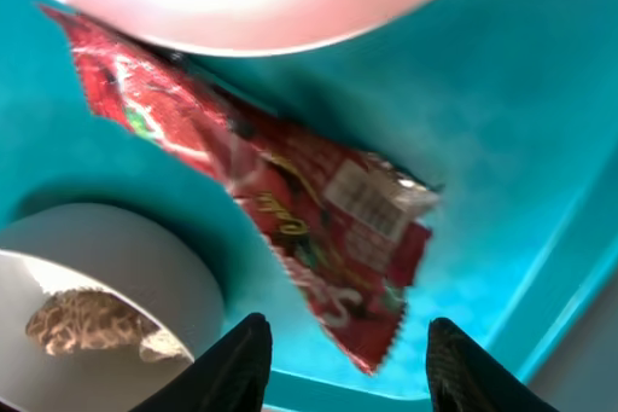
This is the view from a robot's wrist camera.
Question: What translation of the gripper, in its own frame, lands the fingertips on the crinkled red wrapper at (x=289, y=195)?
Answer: 0.017 metres to the left, 0.022 metres up, 0.032 metres forward

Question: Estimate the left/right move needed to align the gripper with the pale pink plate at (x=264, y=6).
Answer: 0.022 metres to the left

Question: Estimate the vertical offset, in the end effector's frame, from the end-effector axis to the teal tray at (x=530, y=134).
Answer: 0.032 metres up

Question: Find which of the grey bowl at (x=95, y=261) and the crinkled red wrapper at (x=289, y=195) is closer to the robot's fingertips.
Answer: the crinkled red wrapper

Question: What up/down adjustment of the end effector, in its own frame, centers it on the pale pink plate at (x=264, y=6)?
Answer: 0.072 metres up

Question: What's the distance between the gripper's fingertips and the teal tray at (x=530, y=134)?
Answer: 0.091 metres

